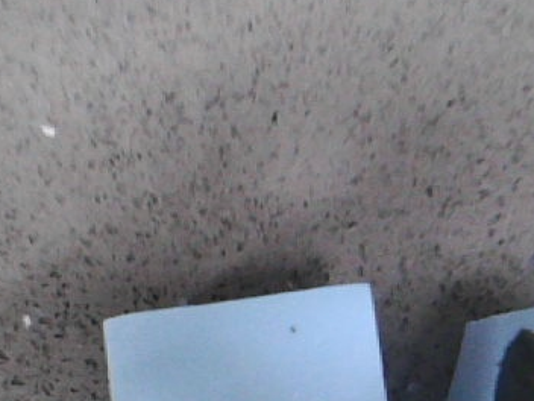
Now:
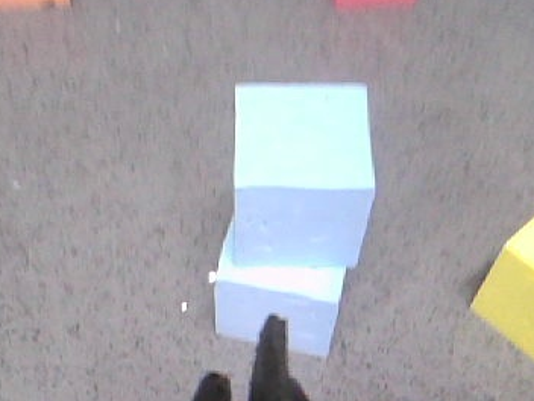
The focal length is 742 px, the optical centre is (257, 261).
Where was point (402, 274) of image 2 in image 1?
out of view
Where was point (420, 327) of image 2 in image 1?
out of view
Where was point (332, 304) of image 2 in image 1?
out of view
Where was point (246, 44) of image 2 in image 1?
out of view
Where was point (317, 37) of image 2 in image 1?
out of view
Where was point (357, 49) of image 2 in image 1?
out of view
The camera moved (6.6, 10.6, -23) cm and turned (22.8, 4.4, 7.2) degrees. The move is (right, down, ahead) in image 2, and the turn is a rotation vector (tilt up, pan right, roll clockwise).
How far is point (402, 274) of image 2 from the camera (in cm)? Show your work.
Match in image 1: out of view, so can't triangulate
Depth by eye: about 42.4 cm
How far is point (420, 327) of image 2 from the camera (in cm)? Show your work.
Match in image 1: out of view, so can't triangulate
Depth by eye: about 40.5 cm
